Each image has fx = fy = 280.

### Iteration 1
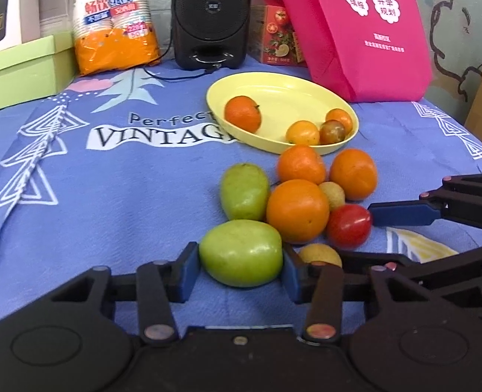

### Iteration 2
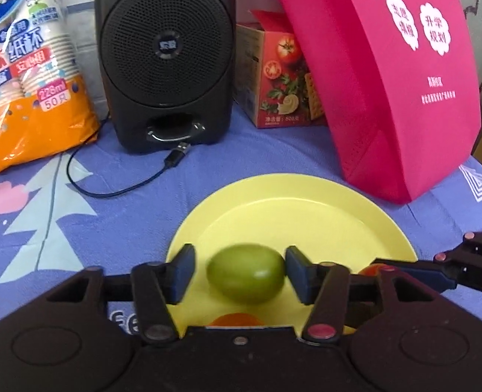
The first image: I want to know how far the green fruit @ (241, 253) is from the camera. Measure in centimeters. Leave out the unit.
13.9
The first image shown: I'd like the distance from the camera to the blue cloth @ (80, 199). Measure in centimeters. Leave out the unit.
19.1
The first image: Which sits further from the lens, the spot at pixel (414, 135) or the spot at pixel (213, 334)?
spot at pixel (414, 135)
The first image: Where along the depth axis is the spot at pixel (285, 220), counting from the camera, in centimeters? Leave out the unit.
16.8
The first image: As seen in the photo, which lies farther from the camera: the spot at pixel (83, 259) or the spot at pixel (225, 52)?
spot at pixel (225, 52)
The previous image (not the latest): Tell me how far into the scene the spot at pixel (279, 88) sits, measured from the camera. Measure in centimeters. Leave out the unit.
37.9
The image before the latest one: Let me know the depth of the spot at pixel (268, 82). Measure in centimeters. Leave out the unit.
37.9
